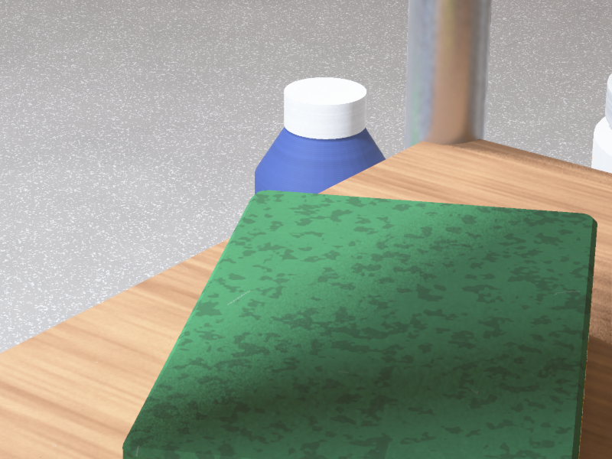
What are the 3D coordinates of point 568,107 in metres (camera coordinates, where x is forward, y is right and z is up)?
(0.982, 0.137, 0.063)

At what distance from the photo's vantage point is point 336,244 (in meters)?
0.361

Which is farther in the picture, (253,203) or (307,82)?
(307,82)

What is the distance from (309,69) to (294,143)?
1.166 ft

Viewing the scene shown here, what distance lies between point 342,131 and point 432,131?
19.8 centimetres

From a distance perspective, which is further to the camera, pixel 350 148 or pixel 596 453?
pixel 350 148

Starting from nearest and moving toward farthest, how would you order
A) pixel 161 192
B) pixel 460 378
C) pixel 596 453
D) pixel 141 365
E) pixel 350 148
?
1. pixel 460 378
2. pixel 596 453
3. pixel 141 365
4. pixel 350 148
5. pixel 161 192

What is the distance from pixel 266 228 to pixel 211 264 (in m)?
0.050

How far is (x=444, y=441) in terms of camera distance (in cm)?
29.3

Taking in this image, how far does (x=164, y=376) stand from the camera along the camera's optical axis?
31.1cm

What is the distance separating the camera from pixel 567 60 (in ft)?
3.451

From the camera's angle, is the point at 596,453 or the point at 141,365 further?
the point at 141,365

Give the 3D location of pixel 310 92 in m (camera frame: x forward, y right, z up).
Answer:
(0.685, 0.002, 0.050)

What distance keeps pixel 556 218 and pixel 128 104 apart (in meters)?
0.628

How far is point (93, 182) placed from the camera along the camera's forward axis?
88.3 cm

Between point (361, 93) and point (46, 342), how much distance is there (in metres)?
0.322

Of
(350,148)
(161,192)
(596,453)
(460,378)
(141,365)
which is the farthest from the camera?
(161,192)

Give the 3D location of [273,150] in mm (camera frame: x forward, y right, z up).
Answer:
(692, -12, 29)

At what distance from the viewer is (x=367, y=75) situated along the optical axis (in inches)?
40.42

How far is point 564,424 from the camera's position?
29.8cm

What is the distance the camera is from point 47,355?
1.230 ft

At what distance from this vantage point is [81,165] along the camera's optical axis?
90.2 centimetres

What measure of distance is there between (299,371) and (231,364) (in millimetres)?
12
